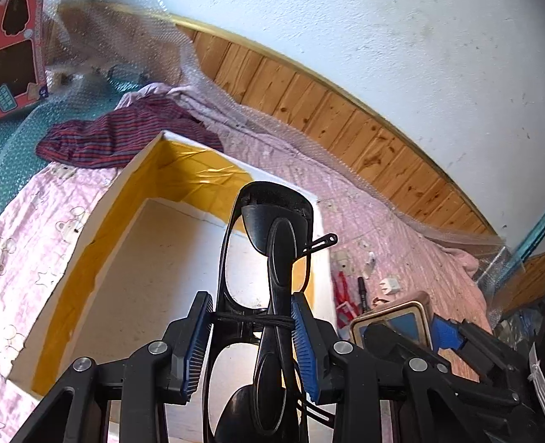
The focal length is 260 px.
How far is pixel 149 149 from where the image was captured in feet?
0.86

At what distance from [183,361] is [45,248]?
29.2 centimetres

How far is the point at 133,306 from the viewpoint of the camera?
0.24 meters

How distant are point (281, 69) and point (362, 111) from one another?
23.9cm

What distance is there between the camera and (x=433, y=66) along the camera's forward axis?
0.51 meters

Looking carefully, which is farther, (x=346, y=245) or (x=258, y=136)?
(x=258, y=136)

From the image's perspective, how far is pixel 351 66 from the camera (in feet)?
1.82

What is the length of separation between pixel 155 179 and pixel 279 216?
268 millimetres

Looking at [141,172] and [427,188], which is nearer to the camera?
[141,172]

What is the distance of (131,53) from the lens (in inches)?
19.10

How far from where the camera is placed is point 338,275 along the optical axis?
17.92 inches

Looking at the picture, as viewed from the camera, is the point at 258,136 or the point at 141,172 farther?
the point at 258,136

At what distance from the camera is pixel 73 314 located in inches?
6.91

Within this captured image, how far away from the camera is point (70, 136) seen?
31.4cm

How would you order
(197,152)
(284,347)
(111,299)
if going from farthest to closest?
(197,152)
(111,299)
(284,347)

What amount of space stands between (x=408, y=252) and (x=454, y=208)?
32.4 centimetres

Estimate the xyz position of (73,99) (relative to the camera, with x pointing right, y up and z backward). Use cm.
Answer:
(-42.6, 27.7, -39.3)

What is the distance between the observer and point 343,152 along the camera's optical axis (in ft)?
2.34

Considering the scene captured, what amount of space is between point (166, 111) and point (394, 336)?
1.771 feet

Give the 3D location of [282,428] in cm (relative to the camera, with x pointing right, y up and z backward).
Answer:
(0.6, -7.9, -7.6)

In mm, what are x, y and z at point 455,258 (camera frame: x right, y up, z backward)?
(788, -146, -889)

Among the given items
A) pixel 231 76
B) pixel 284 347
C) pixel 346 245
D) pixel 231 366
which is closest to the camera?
pixel 284 347

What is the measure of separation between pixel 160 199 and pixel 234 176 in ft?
0.40
